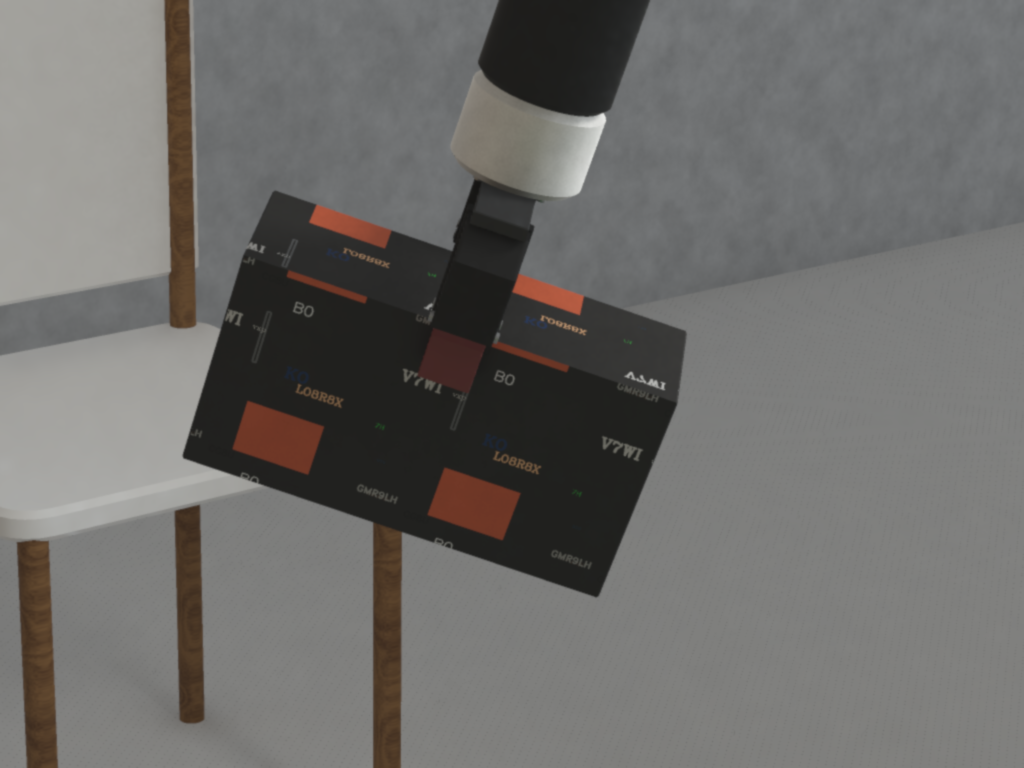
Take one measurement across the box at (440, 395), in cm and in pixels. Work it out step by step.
Real span ≈ 18.5 cm
Edge pixels: (223, 322), (651, 467)
Apparent span = sqrt((651 - 223)^2 + (467 - 322)^2) = 452 px
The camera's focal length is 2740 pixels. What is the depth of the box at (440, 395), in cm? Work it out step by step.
Depth = focal length * real span / apparent span = 2740 * 18.5 / 452 = 112.1 cm
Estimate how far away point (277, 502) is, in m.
3.682
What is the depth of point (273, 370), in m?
1.124
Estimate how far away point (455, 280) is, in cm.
106.0
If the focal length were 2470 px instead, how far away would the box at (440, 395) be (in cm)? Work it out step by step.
Depth = focal length * real span / apparent span = 2470 * 18.5 / 452 = 101.1 cm
